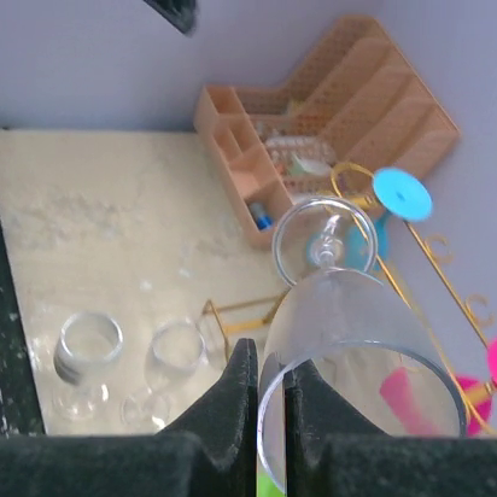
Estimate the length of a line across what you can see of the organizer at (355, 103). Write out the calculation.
Actual size: about 40.9 cm
Opposite edges: (220, 172), (420, 80)
Size in pixels = sqrt((420 - 220)^2 + (172 - 80)^2) = 220 px
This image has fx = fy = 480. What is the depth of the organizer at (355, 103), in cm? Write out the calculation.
Depth = focal length * actual size / size in pixels = 480 * 40.9 / 220 = 89.2 cm
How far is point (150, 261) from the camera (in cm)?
76.3
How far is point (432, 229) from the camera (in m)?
0.910
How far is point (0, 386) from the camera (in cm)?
58.8
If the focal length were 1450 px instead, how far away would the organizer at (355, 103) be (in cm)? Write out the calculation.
Depth = focal length * actual size / size in pixels = 1450 * 40.9 / 220 = 269.6 cm
